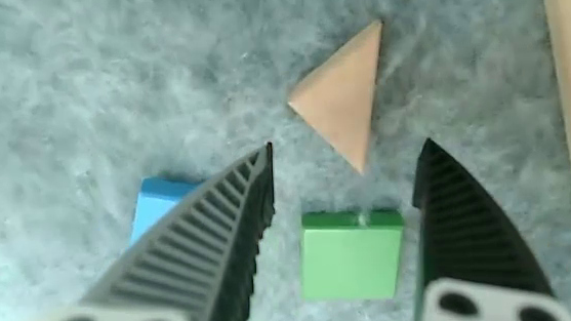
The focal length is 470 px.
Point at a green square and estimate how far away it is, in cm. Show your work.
Position in the image: (353, 252)
Edge pixels: (300, 255), (400, 255)
Apparent span = 400 − 300 = 100 px
Actual span ≈ 3.4 cm
Depth = focal length × actual span ÷ apparent span = 470 × 3.4 ÷ 100 = 16.0 cm
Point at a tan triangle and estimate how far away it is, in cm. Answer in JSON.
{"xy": [341, 99], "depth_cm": 13.0}
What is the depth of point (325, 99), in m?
0.130
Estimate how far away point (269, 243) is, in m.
0.166
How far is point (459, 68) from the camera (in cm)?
13.6
